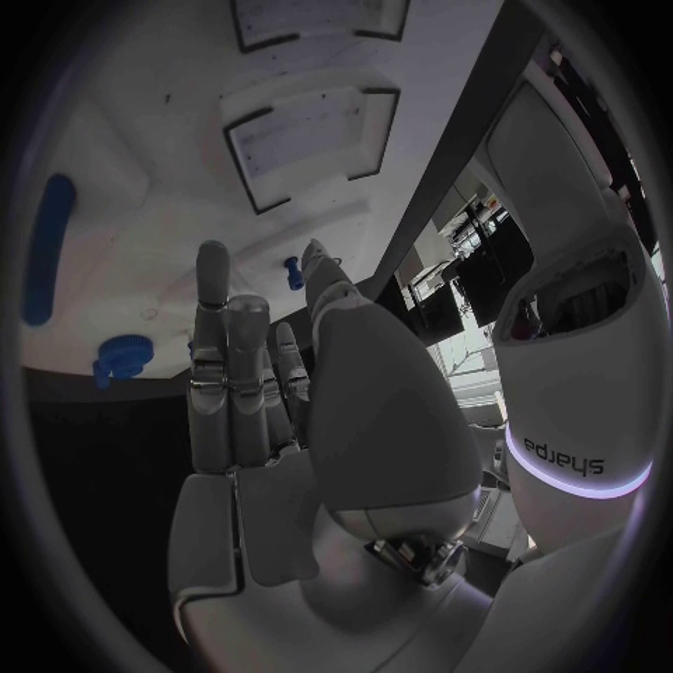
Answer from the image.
The camera is separated from the spot at (426,240) by 135.7 cm.
The small blue peg at (295,271) is at a depth of 14.7 cm.
Of the spot at (213,192) and the spot at (302,302), the one farther from the camera is the spot at (302,302).
